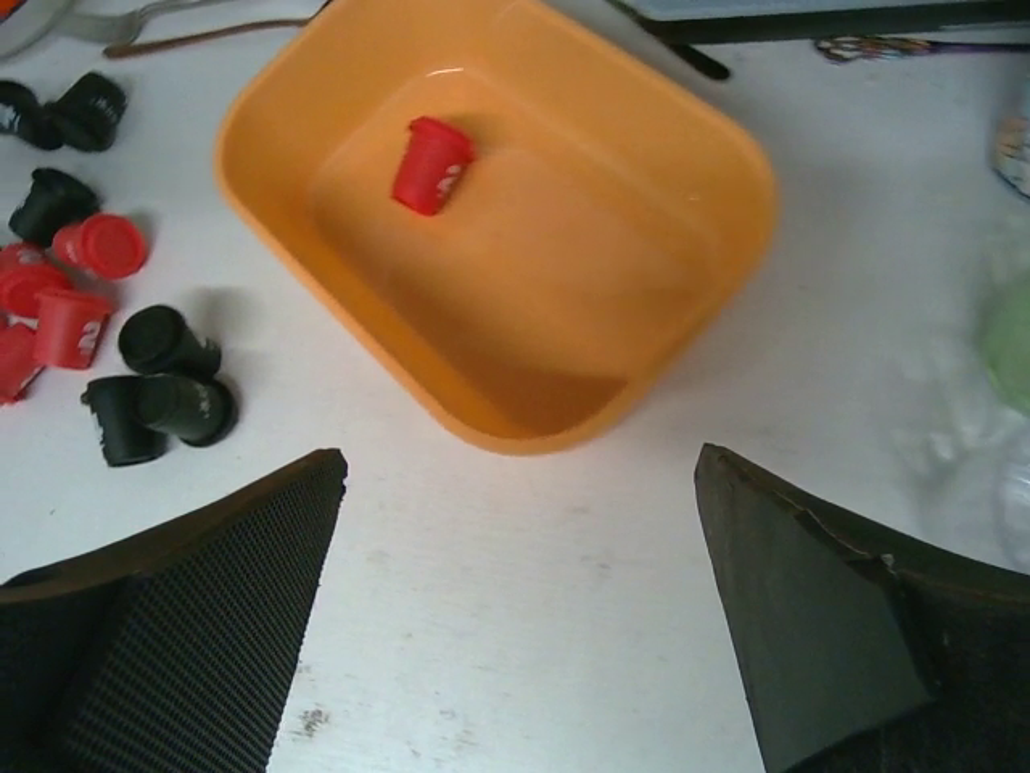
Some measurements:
the cup @ (441, 152) major axis length - 4.5 cm.
the cup @ (441, 152) grasp width - 2.8 cm.
the cup @ (441, 152) to the fork @ (98, 28) dist - 31.3 cm.
deeper of the fork @ (98, 28) and the cup @ (441, 152) - The fork.
